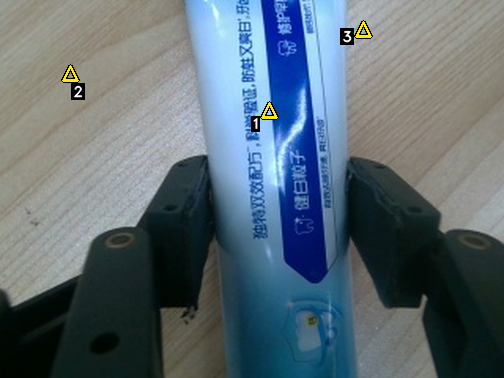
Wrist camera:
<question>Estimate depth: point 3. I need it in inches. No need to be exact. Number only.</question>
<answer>5</answer>
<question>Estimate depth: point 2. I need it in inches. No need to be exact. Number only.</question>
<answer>5</answer>
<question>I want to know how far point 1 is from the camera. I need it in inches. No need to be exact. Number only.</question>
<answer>3</answer>
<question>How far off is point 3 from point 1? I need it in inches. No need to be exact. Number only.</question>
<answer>3</answer>
